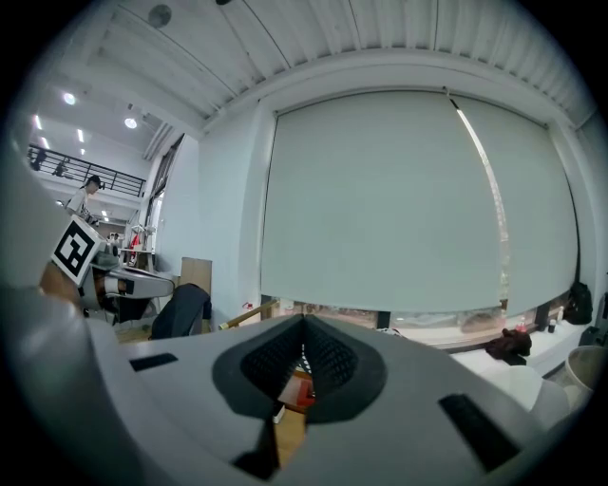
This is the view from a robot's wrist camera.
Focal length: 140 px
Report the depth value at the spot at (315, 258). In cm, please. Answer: 91.2 centimeters
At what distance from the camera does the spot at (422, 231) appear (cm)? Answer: 68.5 centimeters
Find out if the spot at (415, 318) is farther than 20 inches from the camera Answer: yes
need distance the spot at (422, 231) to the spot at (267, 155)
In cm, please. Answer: 133.1 centimeters
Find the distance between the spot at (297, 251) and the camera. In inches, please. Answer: 38.0 inches
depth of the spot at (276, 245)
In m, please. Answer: 1.035 meters
